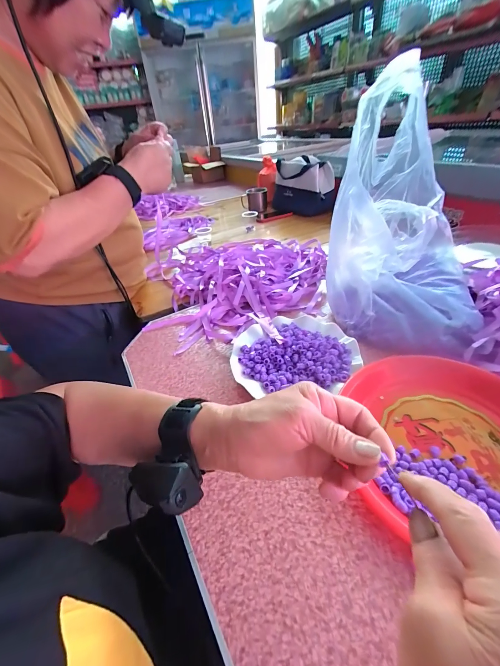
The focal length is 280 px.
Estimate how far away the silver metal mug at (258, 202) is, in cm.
113.5
